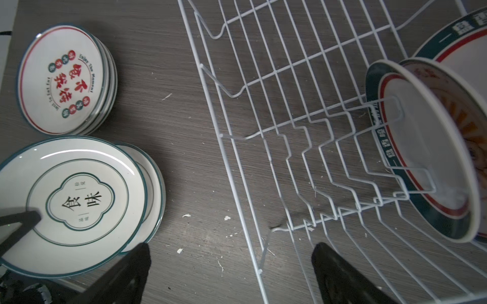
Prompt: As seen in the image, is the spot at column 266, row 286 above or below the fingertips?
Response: below

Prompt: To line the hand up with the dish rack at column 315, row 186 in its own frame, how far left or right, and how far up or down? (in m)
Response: right by 0.130, down by 0.081

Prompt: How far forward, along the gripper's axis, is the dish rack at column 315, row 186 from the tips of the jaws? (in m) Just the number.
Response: 0.165

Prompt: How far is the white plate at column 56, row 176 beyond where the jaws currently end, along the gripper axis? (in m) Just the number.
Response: 0.163

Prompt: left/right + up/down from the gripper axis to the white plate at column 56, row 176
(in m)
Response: left by 0.286, down by 0.064

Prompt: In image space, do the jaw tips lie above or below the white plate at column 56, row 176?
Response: below

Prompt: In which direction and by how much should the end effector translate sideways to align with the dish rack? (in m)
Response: right by 0.130

